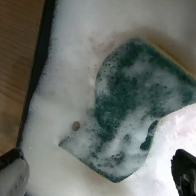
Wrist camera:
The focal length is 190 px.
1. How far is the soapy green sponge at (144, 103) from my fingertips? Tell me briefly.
3.1 inches away.
